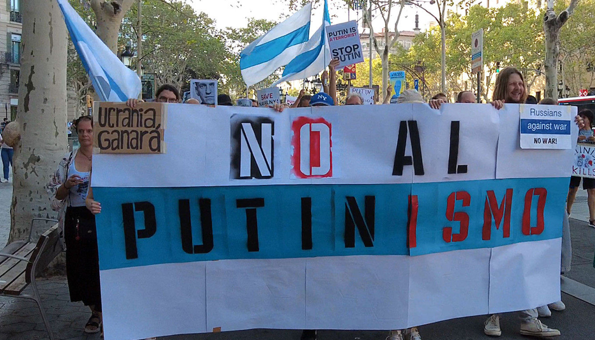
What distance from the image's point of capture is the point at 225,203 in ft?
11.6

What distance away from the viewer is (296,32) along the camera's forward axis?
25.7 feet

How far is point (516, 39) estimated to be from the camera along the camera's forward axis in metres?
38.0

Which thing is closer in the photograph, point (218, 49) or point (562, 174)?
point (562, 174)

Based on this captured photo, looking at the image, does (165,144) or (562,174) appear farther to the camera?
(562,174)

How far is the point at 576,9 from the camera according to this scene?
115 feet

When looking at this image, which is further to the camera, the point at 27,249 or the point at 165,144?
the point at 27,249

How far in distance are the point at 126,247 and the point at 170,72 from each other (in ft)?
128

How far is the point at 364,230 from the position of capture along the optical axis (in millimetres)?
3685

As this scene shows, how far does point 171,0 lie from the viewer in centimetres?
1240

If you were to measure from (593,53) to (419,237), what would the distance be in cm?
3970

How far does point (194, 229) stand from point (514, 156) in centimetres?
238

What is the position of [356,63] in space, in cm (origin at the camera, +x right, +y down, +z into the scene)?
(88, -160, 806)

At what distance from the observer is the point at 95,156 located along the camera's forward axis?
11.0 ft

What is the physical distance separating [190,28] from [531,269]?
101ft

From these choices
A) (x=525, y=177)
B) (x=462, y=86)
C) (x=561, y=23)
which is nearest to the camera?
(x=525, y=177)

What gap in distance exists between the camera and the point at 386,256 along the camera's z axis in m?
3.70

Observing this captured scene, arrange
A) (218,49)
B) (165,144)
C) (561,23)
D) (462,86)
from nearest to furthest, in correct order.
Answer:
1. (165,144)
2. (561,23)
3. (218,49)
4. (462,86)

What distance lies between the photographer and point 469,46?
43.4m

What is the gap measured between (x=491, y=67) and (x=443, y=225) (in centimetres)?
4492

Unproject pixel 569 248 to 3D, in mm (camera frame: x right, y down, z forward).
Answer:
(2324, 671, 4609)

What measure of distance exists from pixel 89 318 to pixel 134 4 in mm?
28230

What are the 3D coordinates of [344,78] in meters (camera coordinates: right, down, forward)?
(1.77, -3.47, 20.47)
